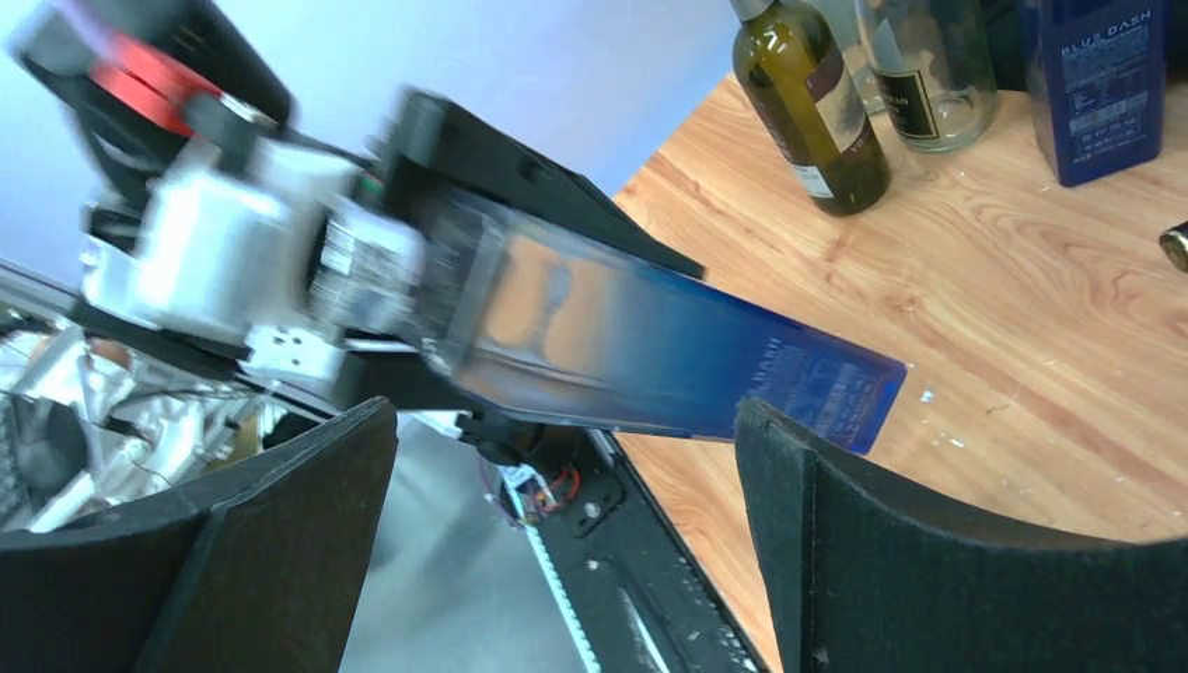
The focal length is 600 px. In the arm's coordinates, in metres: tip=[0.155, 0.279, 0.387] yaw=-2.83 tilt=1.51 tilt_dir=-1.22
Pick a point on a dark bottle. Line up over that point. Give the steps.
Dark bottle: at (789, 66)
Spot straight below the gripper: (905, 637)
Offset right in the picture ≈ 0.064 m, ignoring height (the point only appears left of the landing spot because of the viewpoint)
Offset up in the picture ≈ 0.349 m
Picture right, in the arm's axes = (cos(yaw), sin(yaw)) = (cos(-2.83), sin(-2.83)) = (-0.952, -0.307)
Picture up, in the arm's axes = (-sin(yaw), cos(yaw)) = (0.307, -0.952)
Move = offset right · picture right + offset up · picture up = 0.064 · (-0.952, -0.307) + 0.349 · (0.307, -0.952) = (0.046, -0.352) m
Goal = tip + move = (0.155, 0.279) + (0.046, -0.352) = (0.201, -0.073) m
Length of the move = √(0.046² + (-0.352)²) = 0.355 m
Lined up already (within 0.02 m)? 0.355 ≥ 0.02, so no
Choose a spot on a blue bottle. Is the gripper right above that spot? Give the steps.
Blue bottle: at (1094, 41)
Spot straight below the gripper: (905, 637)
Offset right in the picture ≈ 0.222 m
Offset up in the picture ≈ 0.282 m
Picture right, in the arm's axes = (cos(yaw), sin(yaw)) = (cos(-2.83), sin(-2.83)) = (-0.952, -0.307)
Picture up, in the arm's axes = (-sin(yaw), cos(yaw)) = (0.307, -0.952)
Move = offset right · picture right + offset up · picture up = 0.222 · (-0.952, -0.307) + 0.282 · (0.307, -0.952) = (-0.125, -0.337) m
Goal = tip + move = (0.155, 0.279) + (-0.125, -0.337) = (0.030, -0.058) m
Length of the move = √((-0.125)² + (-0.337)²) = 0.359 m
Lined up (within 0.02 m)? 0.359 ≥ 0.02, so no
